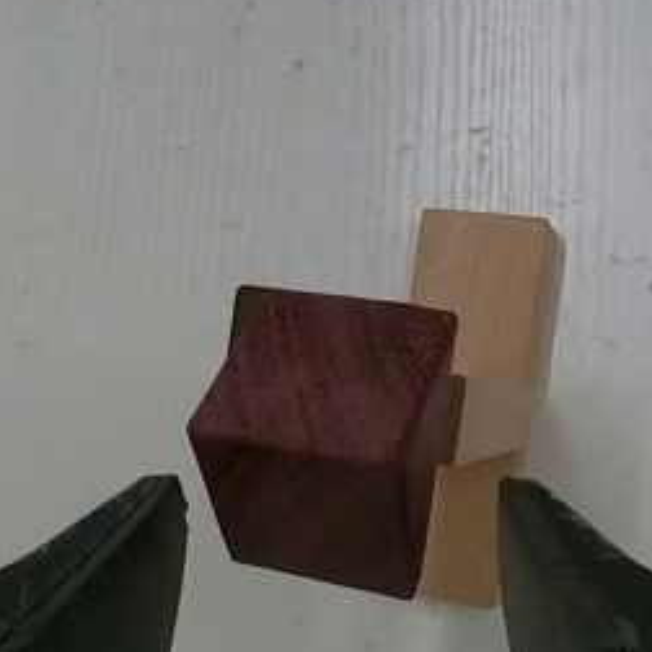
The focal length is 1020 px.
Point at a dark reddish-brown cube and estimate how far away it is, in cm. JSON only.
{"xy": [316, 430], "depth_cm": 12.8}
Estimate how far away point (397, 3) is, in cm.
25.2
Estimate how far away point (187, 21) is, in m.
0.269
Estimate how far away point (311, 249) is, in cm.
25.8
